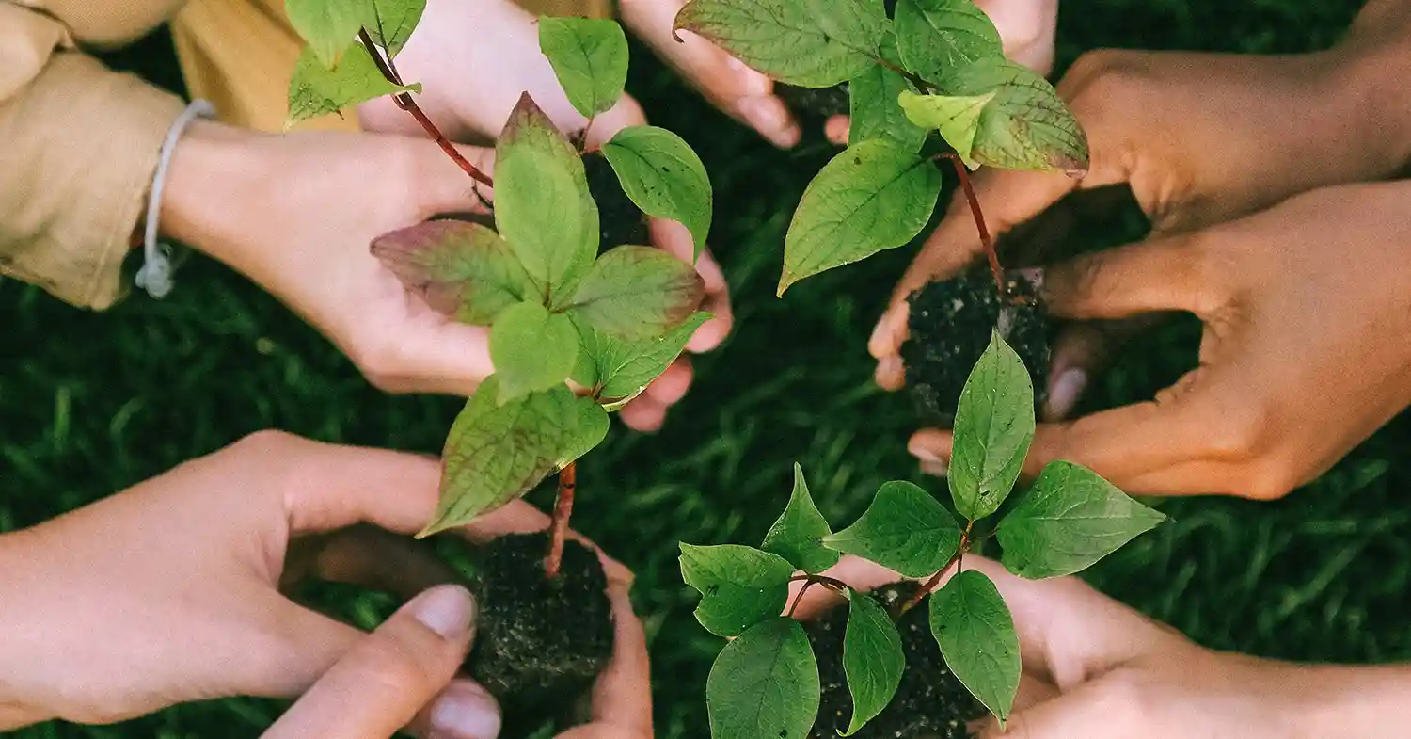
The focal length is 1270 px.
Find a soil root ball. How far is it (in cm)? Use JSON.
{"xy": [968, 335], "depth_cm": 35.7}
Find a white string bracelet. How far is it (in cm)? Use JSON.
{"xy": [151, 248], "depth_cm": 40.1}
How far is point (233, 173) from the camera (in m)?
0.387
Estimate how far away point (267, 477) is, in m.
0.371
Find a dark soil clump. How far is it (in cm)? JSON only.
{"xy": [539, 626], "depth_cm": 33.6}
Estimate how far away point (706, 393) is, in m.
0.447
